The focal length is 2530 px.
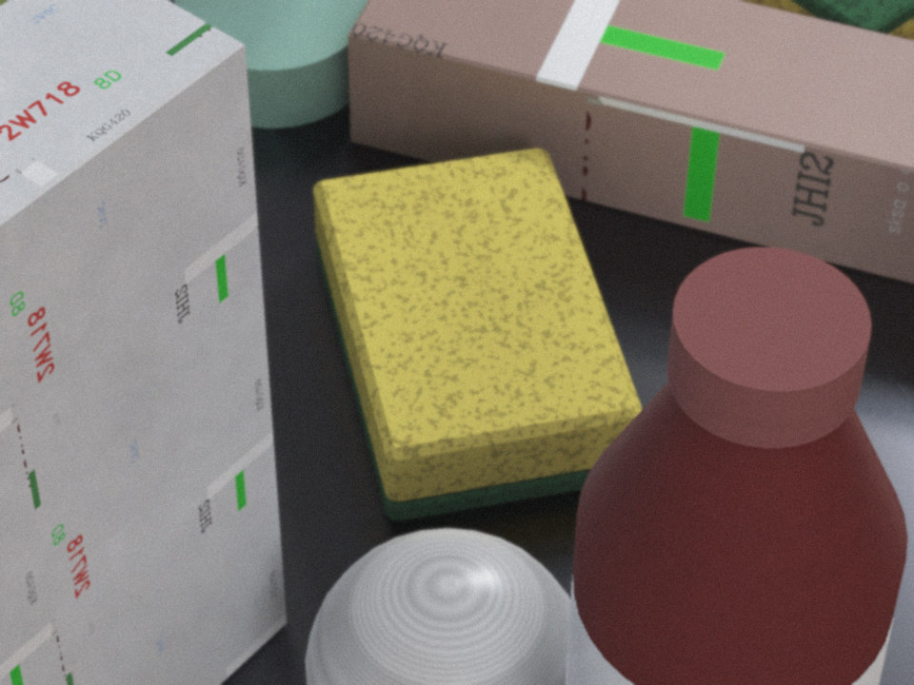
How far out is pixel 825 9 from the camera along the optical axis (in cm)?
63.5

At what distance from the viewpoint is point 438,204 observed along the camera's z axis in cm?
60.3

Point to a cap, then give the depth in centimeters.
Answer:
(288, 53), 64.5 centimeters

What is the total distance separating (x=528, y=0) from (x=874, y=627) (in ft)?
0.86

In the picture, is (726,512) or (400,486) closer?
(726,512)

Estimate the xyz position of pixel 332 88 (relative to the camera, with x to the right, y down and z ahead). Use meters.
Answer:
(-0.032, -0.065, 0.654)

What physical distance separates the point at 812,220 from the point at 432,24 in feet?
0.34

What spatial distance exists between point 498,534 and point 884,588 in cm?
16.8

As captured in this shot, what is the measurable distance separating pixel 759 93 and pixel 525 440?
0.11 m

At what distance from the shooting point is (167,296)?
1.465 feet

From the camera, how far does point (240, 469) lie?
1.636 feet

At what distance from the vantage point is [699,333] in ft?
1.25

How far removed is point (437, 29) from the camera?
0.63 meters

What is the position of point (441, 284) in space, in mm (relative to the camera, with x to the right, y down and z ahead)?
(-4, -13, 585)

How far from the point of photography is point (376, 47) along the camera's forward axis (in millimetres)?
625

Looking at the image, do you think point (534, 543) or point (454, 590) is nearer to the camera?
point (454, 590)

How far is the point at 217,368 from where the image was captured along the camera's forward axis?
0.47m

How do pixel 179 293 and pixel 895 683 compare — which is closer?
pixel 179 293

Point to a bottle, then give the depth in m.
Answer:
[744,497], 0.391 m
